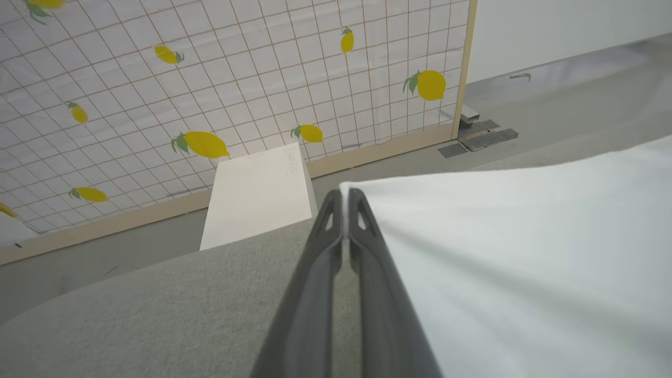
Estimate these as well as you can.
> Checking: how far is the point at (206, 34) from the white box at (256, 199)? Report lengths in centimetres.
33.5 cm.
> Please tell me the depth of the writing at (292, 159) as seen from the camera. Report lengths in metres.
0.628 m.
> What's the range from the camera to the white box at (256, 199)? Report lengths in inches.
21.6 in.
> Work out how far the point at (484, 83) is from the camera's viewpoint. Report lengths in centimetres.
89.7 cm.
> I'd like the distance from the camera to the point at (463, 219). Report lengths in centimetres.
18.4 cm.
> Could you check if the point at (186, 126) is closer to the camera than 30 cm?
Nope.
